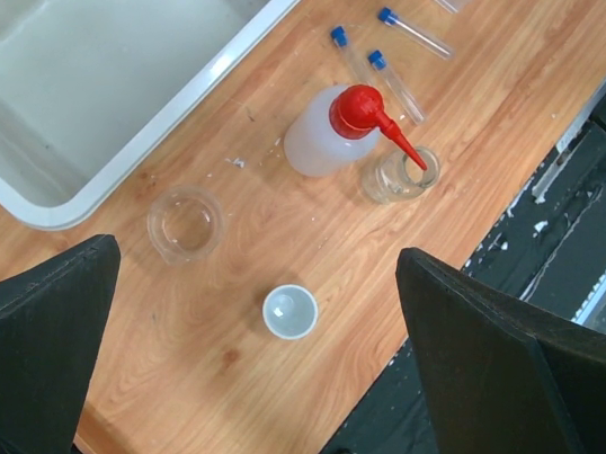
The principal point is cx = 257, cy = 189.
How is the tiny white cup positioned relative to the camera? Give its x, y, z in cm, where the axes are x right, y up, z backward.
(2.7, -10.3, -41.2)
